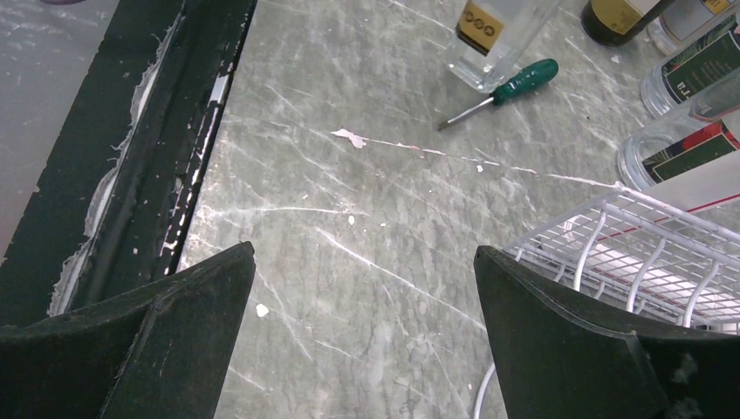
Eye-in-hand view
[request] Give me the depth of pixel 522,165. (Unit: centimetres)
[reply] 39.4 cm
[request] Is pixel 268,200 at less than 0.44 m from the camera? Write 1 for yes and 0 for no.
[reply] 1
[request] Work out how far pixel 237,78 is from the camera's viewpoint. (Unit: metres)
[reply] 0.369 m
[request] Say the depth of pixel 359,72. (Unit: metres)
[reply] 0.396 m
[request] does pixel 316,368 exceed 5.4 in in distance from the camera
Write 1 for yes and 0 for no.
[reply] 1
